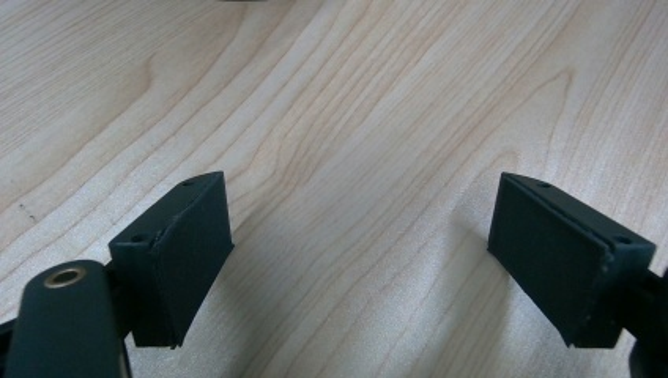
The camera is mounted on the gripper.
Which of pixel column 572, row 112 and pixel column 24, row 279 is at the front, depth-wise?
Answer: pixel column 24, row 279
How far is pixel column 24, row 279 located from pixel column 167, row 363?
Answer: 5.0 cm
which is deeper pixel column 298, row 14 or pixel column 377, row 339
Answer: pixel column 298, row 14
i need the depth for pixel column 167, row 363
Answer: 8.7 cm
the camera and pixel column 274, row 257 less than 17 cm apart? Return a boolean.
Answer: true
